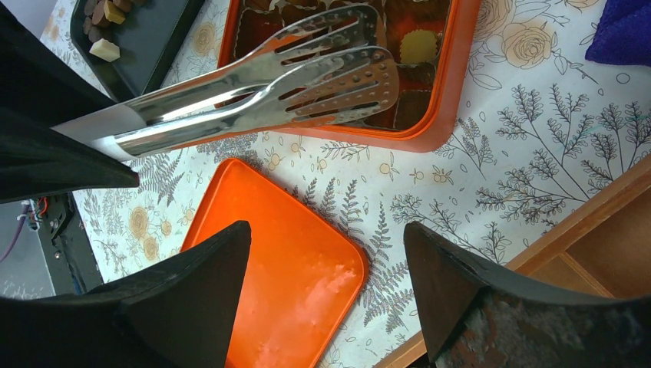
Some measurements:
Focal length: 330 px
The gripper lines up with the orange box located at (426, 136) by moving to the right.
The sideways direction that takes the gripper toward the purple cloth located at (620, 47) is right.
